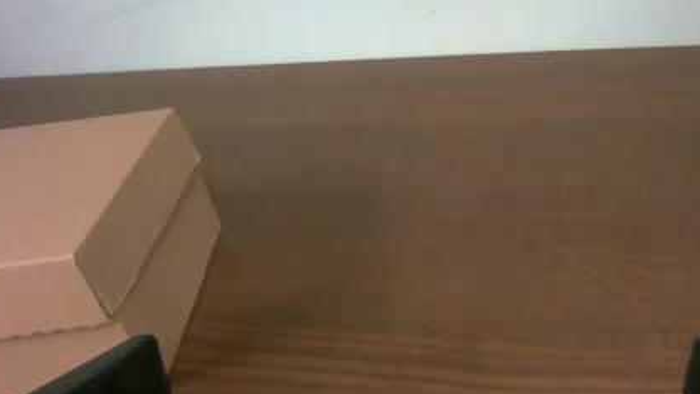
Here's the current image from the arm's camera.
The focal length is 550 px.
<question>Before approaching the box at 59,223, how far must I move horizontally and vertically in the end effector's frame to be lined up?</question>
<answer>0.171 meters left and 0.057 meters down</answer>
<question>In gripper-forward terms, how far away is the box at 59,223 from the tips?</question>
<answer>approx. 0.141 meters</answer>
